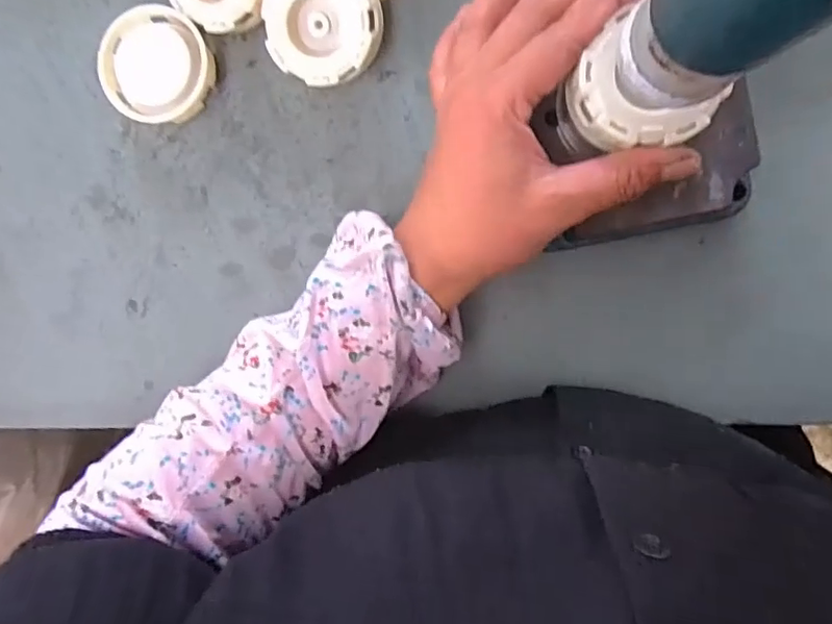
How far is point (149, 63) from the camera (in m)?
0.330
